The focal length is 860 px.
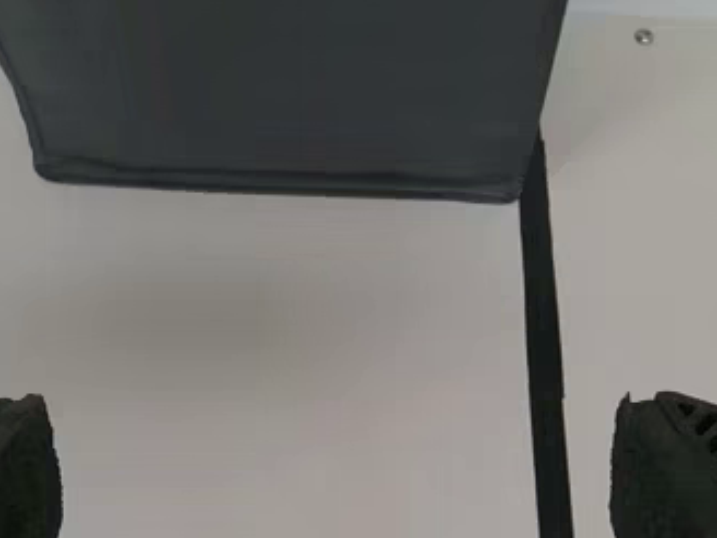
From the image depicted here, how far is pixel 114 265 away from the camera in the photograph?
1.638 feet

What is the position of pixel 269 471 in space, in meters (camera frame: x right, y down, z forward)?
(-0.046, 0.105, 0.439)

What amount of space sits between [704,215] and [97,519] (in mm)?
395

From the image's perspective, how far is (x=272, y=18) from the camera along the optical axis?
0.424m

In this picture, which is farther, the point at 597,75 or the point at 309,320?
the point at 597,75

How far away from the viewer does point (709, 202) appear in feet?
1.757

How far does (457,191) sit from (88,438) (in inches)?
9.90

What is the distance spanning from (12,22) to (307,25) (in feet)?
0.468

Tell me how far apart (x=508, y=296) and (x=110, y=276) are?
0.745 ft

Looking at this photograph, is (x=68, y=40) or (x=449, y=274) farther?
(x=449, y=274)

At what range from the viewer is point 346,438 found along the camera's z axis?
448mm

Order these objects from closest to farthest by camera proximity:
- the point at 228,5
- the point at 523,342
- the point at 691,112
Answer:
the point at 228,5, the point at 523,342, the point at 691,112

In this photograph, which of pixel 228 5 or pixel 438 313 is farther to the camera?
pixel 438 313

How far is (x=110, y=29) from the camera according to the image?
432 mm

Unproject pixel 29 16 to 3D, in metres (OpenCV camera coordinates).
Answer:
(-0.156, -0.119, 0.430)

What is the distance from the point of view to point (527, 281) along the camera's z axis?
1.645 ft

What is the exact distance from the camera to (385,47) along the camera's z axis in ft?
1.429

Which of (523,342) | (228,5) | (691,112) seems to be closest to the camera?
(228,5)

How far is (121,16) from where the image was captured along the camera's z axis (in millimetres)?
427

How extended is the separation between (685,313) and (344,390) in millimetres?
204

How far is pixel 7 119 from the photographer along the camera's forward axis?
1.816 feet

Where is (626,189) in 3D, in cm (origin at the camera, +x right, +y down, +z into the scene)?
(16.8, -5.0, 53.9)

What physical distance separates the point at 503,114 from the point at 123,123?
206 millimetres
